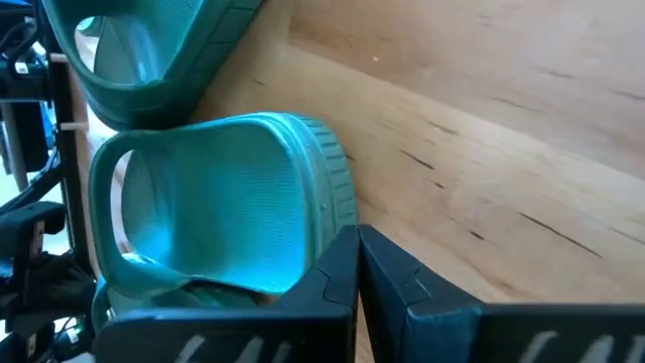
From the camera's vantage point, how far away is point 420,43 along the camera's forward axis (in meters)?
0.10

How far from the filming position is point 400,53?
11.1 cm

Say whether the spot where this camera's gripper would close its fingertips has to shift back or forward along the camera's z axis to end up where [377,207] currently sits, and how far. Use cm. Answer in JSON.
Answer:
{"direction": "forward", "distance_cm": 2.1}

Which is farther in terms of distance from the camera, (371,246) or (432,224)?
(432,224)

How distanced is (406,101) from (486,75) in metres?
0.03

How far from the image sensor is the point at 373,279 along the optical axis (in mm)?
81

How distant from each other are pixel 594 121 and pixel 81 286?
436 mm

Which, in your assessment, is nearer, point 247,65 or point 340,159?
point 340,159

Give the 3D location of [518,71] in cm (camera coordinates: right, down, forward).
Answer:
(5.2, -3.0, 8.8)

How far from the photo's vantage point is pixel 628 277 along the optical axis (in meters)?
0.08

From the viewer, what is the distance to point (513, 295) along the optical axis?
99 millimetres

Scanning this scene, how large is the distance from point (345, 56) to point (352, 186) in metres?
0.05

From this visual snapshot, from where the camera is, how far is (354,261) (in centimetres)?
7.7

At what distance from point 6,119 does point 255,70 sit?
2.367 feet

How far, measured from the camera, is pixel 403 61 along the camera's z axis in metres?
0.11

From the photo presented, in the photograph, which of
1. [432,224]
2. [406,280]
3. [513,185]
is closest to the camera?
[406,280]

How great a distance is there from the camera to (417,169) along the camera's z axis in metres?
0.12

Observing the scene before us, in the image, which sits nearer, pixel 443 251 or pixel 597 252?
pixel 597 252

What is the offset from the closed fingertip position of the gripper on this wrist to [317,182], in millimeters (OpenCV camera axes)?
(-14, -19, 12)

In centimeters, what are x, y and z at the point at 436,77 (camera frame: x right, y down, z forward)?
(3.5, -3.4, 10.4)

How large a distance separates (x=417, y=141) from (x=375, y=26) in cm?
4.4

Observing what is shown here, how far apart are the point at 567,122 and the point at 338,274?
70 mm

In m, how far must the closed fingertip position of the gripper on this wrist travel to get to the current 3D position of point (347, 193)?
0.02

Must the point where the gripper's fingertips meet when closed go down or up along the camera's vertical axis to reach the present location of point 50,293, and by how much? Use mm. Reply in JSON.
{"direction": "down", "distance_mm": 94}

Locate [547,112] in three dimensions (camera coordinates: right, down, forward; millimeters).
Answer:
(58, -18, 85)

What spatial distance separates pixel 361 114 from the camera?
127 millimetres

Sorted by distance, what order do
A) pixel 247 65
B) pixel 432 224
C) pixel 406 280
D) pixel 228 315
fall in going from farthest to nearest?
pixel 247 65, pixel 432 224, pixel 406 280, pixel 228 315
